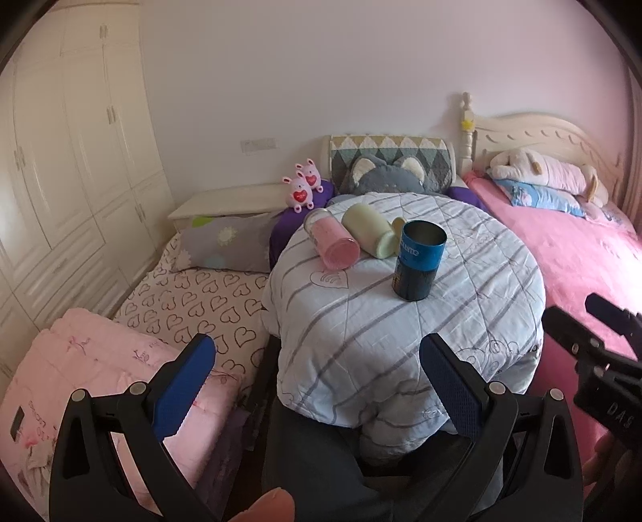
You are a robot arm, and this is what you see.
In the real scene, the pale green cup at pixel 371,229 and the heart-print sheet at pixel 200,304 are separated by 90 cm, point to point.
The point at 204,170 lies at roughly 169 cm from the camera.
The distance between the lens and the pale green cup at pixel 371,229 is 44 cm.
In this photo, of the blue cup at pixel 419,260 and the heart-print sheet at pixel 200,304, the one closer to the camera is the blue cup.
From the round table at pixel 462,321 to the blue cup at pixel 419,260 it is 12 cm.
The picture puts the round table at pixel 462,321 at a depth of 31 cm.
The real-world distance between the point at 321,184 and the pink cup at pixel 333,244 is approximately 89 cm.
